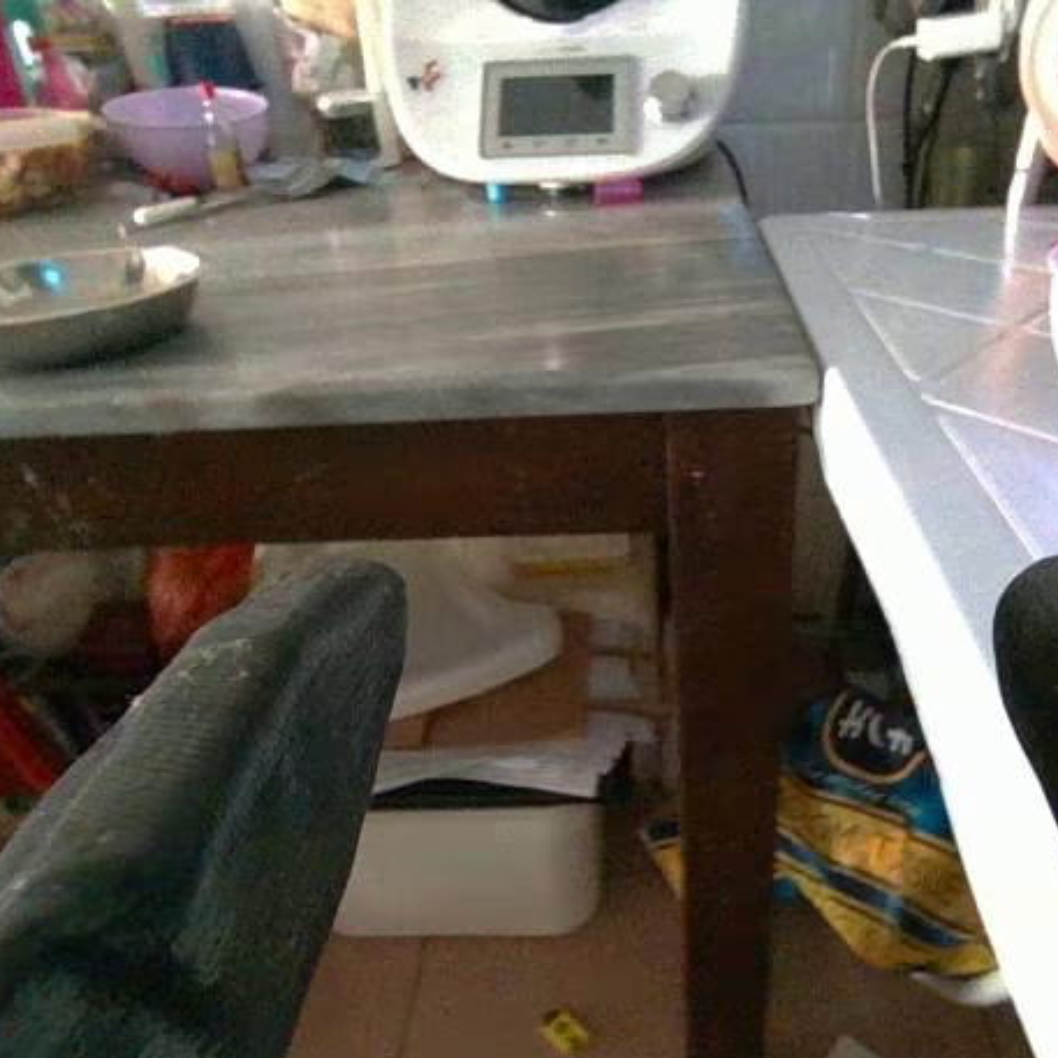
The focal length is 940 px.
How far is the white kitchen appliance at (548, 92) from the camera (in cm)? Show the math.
Physical span: about 27.4 cm
Endpoints: (387, 92), (728, 92)
Apparent span = 728 - 387 = 341 px
Distance = focal length * physical span / apparent span = 940 * 27.4 / 341 = 75.5 cm
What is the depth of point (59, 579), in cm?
108.0
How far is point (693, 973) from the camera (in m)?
0.688
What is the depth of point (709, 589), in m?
0.495
